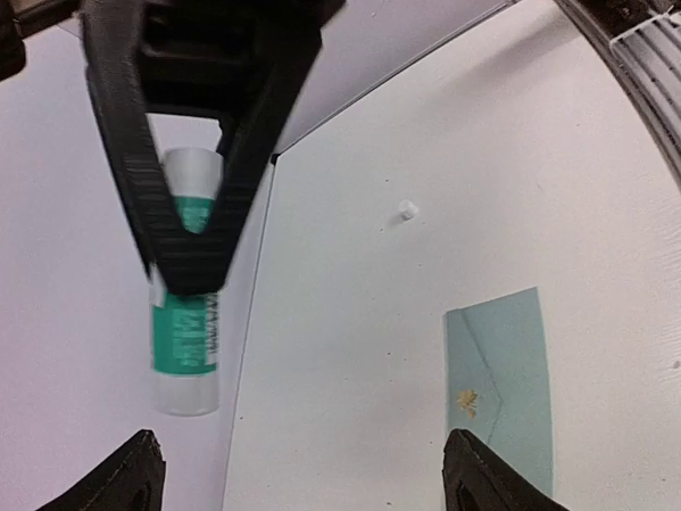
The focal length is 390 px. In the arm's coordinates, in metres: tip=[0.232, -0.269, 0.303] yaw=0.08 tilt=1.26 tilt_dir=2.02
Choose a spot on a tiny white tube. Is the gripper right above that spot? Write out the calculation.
Tiny white tube: pixel (189, 351)
Going straight down, the gripper lands at: (564, 456)
Offset right in the picture: about -0.010 m
Offset up in the picture: about 0.023 m
Picture right, in the arm's axes = (cos(yaw), sin(yaw)) = (cos(0.08), sin(0.08)) = (0.997, 0.080)
Picture up, in the arm's axes = (-sin(yaw), cos(yaw)) = (-0.080, 0.997)
Move = offset right * picture right + offset up * picture up = -0.010 * (0.997, 0.080) + 0.023 * (-0.080, 0.997) = (-0.012, 0.022) m
Goal = tip + move = (0.232, -0.269) + (-0.012, 0.022) = (0.220, -0.247) m
Distance to move = sqrt((-0.012)^2 + 0.022^2) = 0.025 m
Lined up (within 0.02 m)? 0.025 >= 0.02, so no
